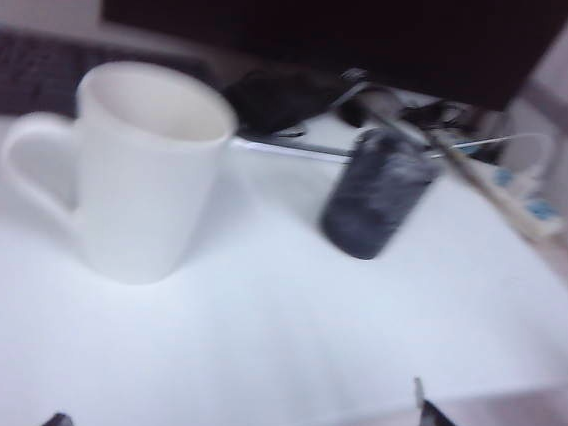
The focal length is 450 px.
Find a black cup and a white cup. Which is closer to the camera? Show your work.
Black cup: pixel (373, 195), depth ≈ 37.9 cm
White cup: pixel (149, 168), depth ≈ 24.3 cm
Depths: 24.3 < 37.9
Closer: white cup
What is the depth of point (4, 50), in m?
0.417
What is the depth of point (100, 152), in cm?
24.3
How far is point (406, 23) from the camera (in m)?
0.500
